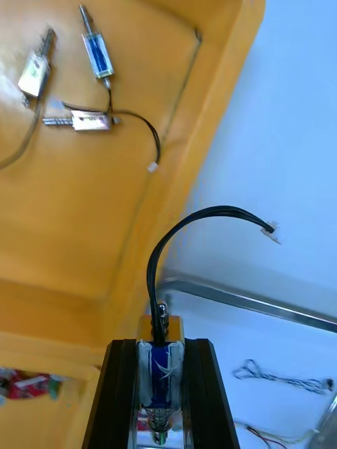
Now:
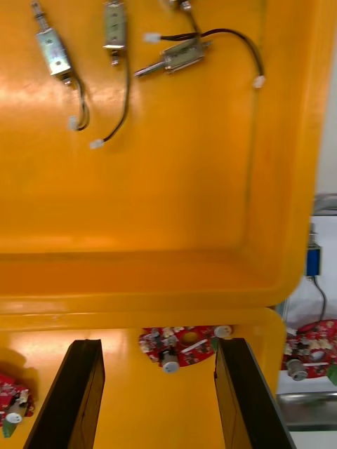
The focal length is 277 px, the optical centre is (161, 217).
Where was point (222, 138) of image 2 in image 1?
[110, 201]
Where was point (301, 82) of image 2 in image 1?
[167, 188]
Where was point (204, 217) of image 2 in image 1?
[75, 264]
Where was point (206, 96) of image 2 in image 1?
[105, 161]
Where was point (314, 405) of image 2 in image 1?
out of view
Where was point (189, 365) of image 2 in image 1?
[20, 399]
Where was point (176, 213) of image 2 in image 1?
[49, 253]
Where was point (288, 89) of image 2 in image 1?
[162, 187]
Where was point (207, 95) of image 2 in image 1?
[106, 160]
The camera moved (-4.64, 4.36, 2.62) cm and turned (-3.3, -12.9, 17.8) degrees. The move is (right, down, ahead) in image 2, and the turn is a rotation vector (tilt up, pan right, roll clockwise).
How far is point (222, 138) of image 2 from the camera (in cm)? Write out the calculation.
In image 1: (110, 201)
Lens distortion: small
Corrected for the turn = (110, 201) rotated by (3.3, 12.9, -17.8) degrees = (167, 192)
Disparity in x = 167 − 222 = -55 px
Pixels from centre = 167 − 161 = 6 px
Depth = (focal length × move right − pixels from centre × move ahead) ÷ disparity = (277 × (-4.64) − 6 × 2.62) ÷ (-55) = (-1285.28 − 15.72) ÷ (-55) = -1301 ÷ (-55) = 23.7 cm
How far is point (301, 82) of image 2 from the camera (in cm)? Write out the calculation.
In image 1: (167, 188)
Lens distortion: small
Corrected for the turn = (167, 188) rotated by (3.3, 12.9, -17.8) degrees = (218, 161)
Disparity in x = 218 − 301 = -83 px
Pixels from centre = 218 − 161 = 57 px
Depth = (focal length × move right − pixels from centre × move ahead) ÷ disparity = (277 × (-4.64) − 57 × 2.62) ÷ (-83) = (-1285.28 − 149.34) ÷ (-83) = -1434.62 ÷ (-83) = 17.3 cm
